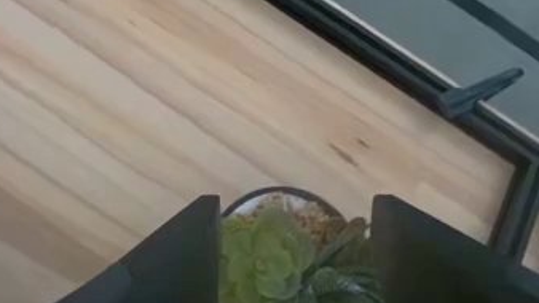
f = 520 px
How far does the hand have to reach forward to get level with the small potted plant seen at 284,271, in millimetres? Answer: 143
